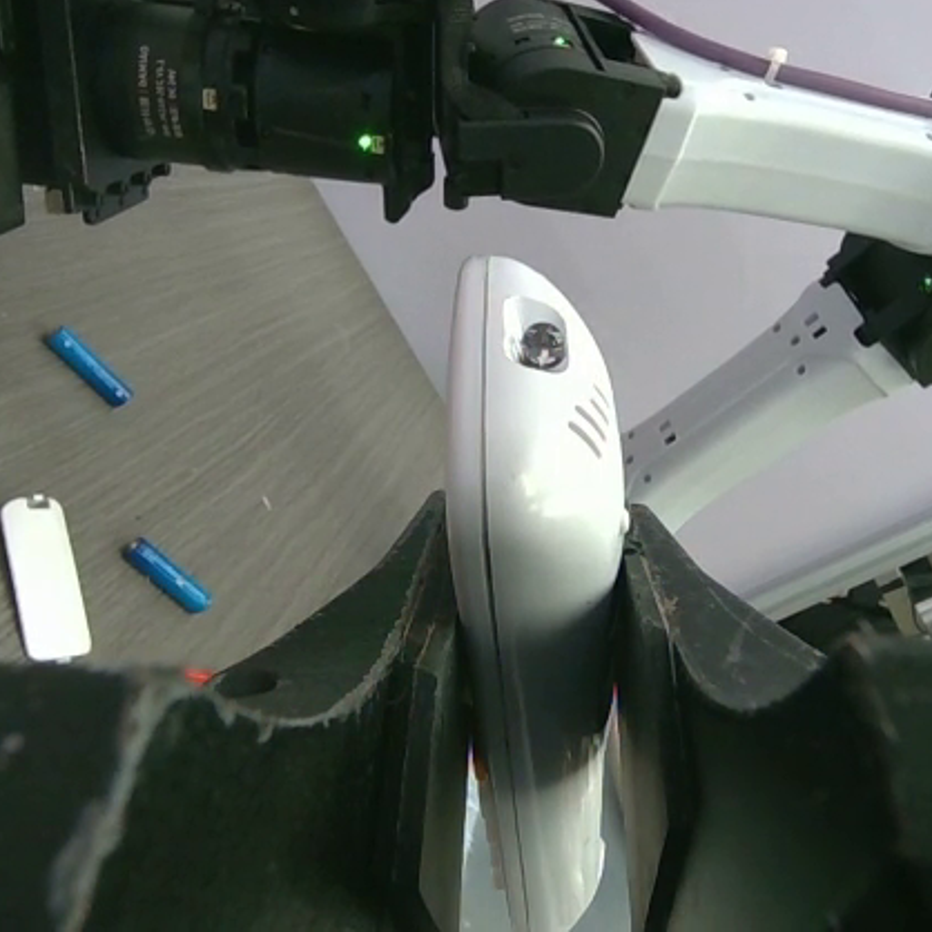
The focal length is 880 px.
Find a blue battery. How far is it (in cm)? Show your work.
Position in the image: (65, 346)
Edges: (55, 333), (125, 402)
Size in the image = sqrt((125 - 55)**2 + (402 - 333)**2) = 98 px
Real size ~ 4.1 cm
Distance = focal length * real size / size in the image = 880 * 4.1 / 98 = 36.8 cm
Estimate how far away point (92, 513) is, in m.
0.358
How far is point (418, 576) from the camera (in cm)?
10.3
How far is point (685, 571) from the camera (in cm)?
10.5
